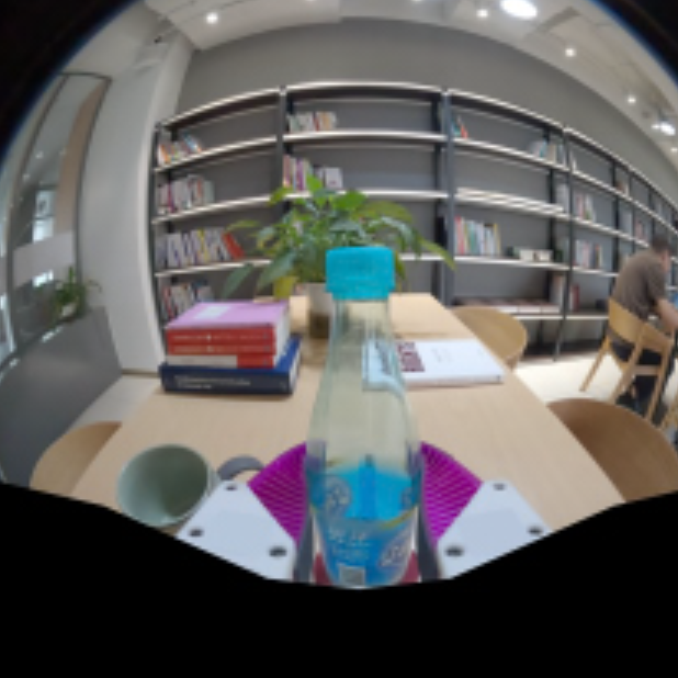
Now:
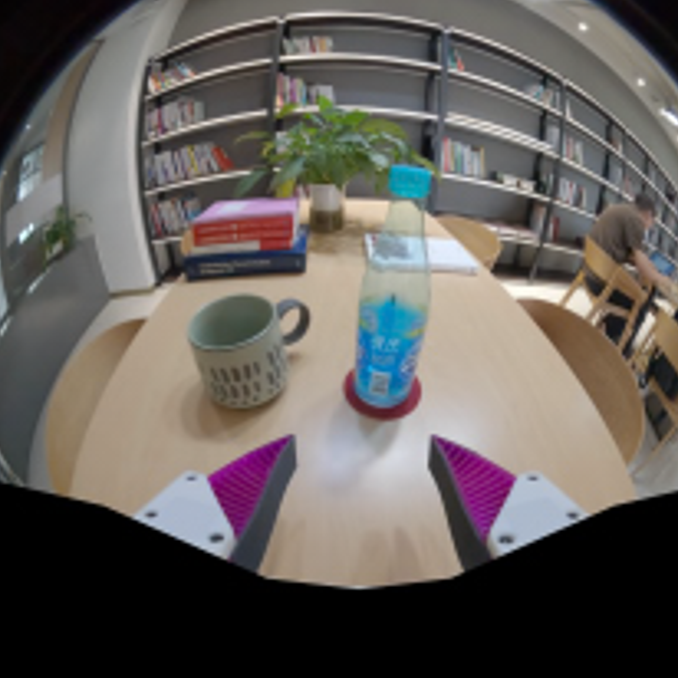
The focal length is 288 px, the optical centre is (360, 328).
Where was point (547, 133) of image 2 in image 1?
[557, 193]
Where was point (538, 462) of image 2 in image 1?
hidden
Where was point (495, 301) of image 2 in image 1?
[525, 416]
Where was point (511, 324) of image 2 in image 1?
[548, 449]
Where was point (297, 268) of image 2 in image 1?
[283, 390]
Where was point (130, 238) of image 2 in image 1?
[141, 319]
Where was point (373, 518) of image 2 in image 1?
out of view
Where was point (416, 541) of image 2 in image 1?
out of view
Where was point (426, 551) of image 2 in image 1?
out of view
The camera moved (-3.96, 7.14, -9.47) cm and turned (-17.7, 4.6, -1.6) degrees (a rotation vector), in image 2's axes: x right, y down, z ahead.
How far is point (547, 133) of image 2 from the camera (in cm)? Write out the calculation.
Match in image 1: (557, 193)
Lens distortion: too large to triangulate
Estimated depth ~ 153.4 cm
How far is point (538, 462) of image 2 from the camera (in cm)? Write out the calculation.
Match in image 1: hidden, so can't triangulate
Estimated depth ~ 23.2 cm
